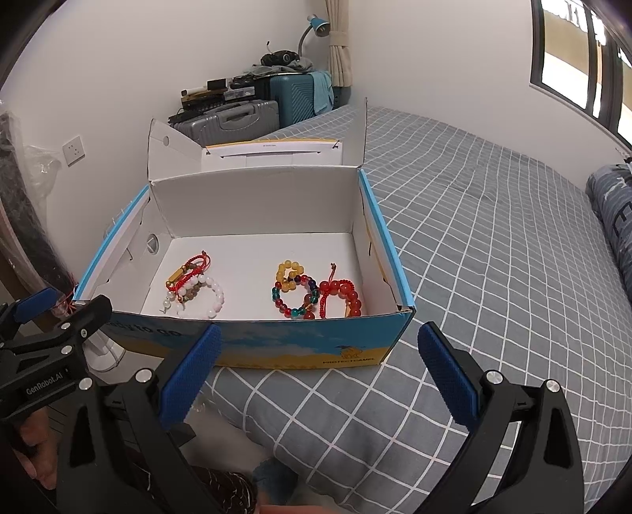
Quick one: depth of the spot at (x=352, y=454), in metres? Round it. Reply in plain English.
=> Maybe 0.17 m.
Quick one: depth of the spot at (x=157, y=245), in metres? Round it. Reply in plain English.
=> Maybe 0.34 m.
Quick one: depth of the spot at (x=316, y=213), in metres? Round it. Reply in plain English.
=> Maybe 0.38 m.
Quick one: depth of the spot at (x=311, y=419), in metres? Round it. Reply in plain English.
=> Maybe 0.20 m.
Quick one: depth of the spot at (x=276, y=307), in metres? Round it. Reply in plain English.
=> Maybe 0.30 m.
Quick one: depth of the spot at (x=386, y=437), in metres? Round it. Reply in plain English.
=> Maybe 0.18 m.
what depth is the spot at (x=301, y=322) at
Answer in metres. Round it. Reply in plain English.
=> 0.16 m from the camera.
